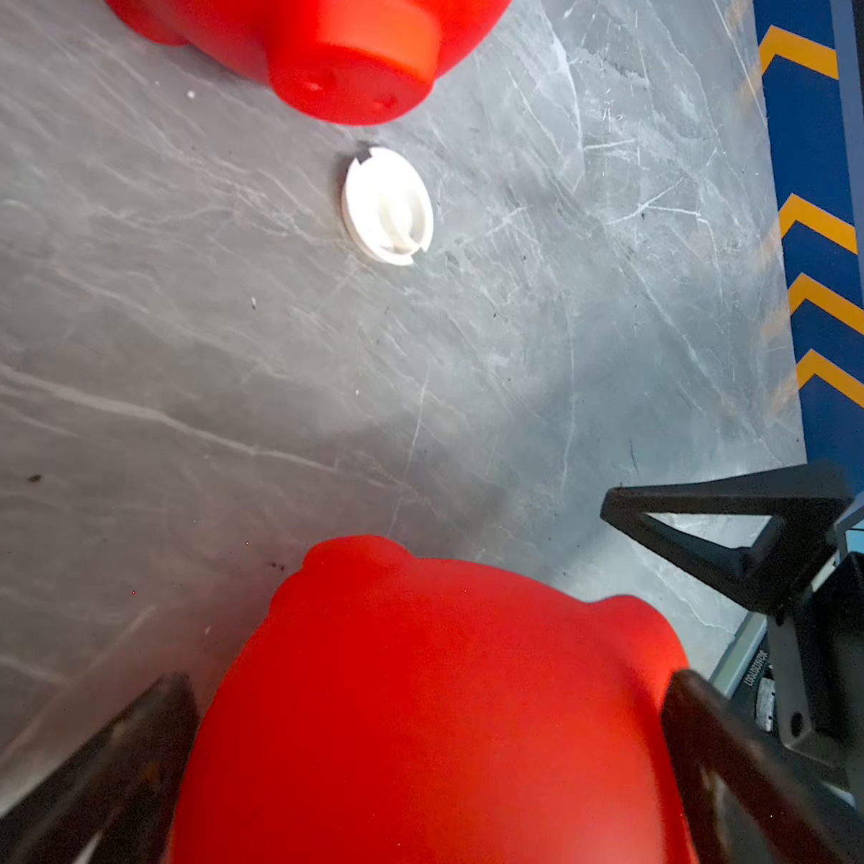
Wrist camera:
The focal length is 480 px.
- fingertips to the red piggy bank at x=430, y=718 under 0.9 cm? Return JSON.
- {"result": false}
